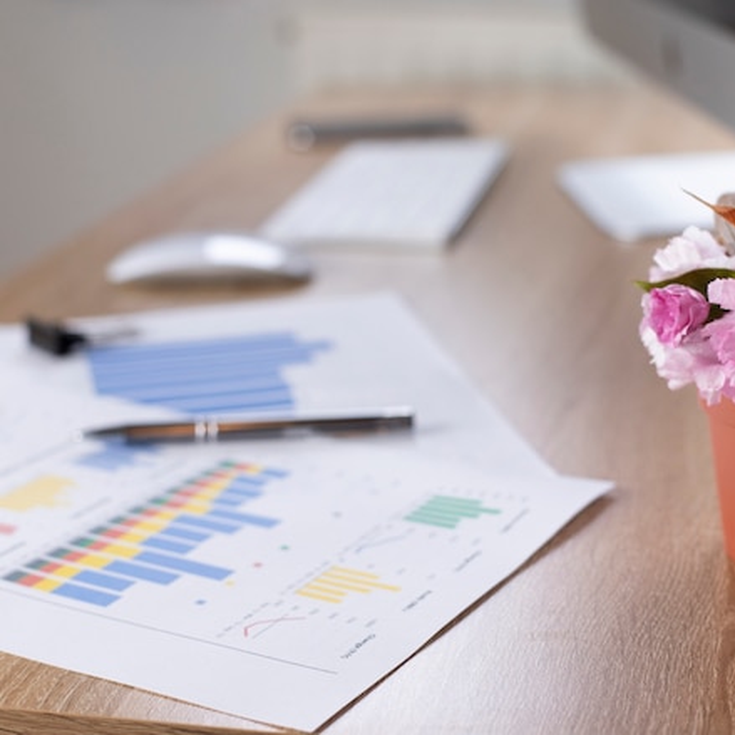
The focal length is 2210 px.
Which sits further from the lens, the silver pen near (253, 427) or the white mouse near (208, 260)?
Ranking the white mouse near (208, 260) and the silver pen near (253, 427) by depth, the farther comes out as the white mouse.
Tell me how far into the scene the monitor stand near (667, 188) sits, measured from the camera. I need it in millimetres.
The monitor stand near (667, 188) is at a depth of 1459mm.
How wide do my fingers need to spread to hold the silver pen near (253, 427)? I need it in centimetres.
Width-wise, the silver pen near (253, 427) comes in at 1.0cm.
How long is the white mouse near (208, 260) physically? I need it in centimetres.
Physically, the white mouse near (208, 260) is about 11.5cm in length.
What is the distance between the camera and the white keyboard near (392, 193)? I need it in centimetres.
Seen from the camera, the white keyboard near (392, 193) lies at a depth of 148.2cm.
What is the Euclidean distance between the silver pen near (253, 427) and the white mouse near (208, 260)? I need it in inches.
The Euclidean distance from the silver pen near (253, 427) to the white mouse near (208, 260) measures 10.6in.
